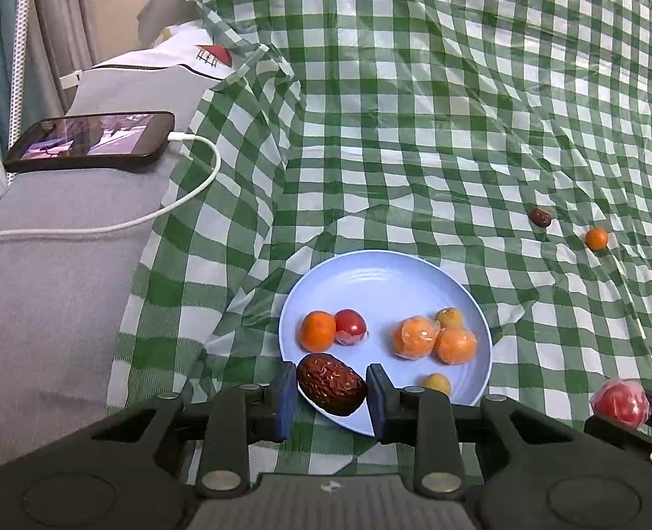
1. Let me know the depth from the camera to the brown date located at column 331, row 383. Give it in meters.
0.136 meters.
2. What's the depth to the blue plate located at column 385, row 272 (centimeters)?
39.1 centimeters.
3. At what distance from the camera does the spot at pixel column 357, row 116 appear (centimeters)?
59.1 centimeters.
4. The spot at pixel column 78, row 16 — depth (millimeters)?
598 millimeters.
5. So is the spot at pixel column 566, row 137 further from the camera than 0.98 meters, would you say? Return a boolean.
False
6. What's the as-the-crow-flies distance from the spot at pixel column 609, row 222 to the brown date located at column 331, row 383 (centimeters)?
60.9 centimeters.
